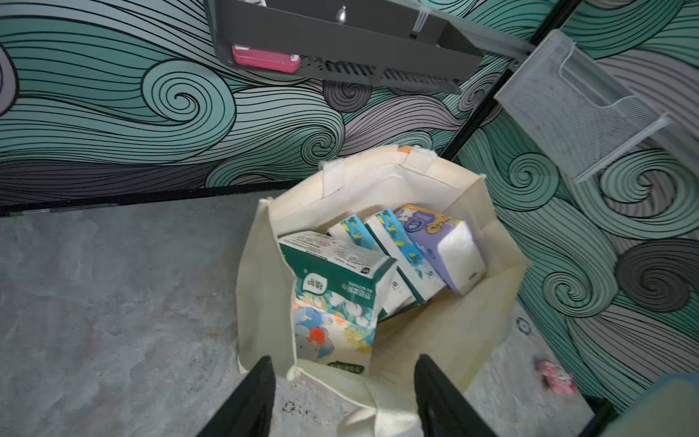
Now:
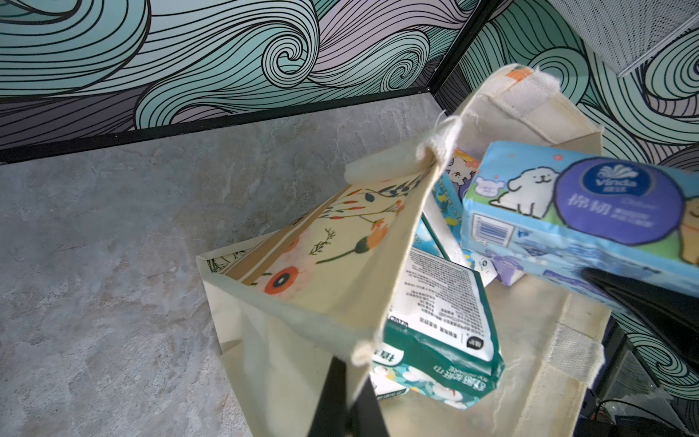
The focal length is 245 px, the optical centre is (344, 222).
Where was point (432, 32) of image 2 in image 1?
[433, 132]
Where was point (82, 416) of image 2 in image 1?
[134, 396]
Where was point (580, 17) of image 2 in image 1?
[543, 136]
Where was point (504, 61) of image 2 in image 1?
[492, 157]
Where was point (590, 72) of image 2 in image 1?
[559, 174]
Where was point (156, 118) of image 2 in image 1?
[220, 181]
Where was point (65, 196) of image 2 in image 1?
[152, 231]
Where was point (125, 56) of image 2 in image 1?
[212, 143]
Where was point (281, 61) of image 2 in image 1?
[315, 148]
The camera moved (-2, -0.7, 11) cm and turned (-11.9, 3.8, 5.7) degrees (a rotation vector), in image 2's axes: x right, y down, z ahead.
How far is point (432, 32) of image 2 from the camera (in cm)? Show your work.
Match in image 1: (433, 132)
Lens distortion: small, but non-square pixels can throw off triangulation
Depth by eye ≈ 60.0 cm
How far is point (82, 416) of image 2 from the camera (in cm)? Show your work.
Match in image 1: (134, 396)
Lens distortion: small, but non-square pixels can throw off triangulation
Depth by eye ≈ 26.2 cm
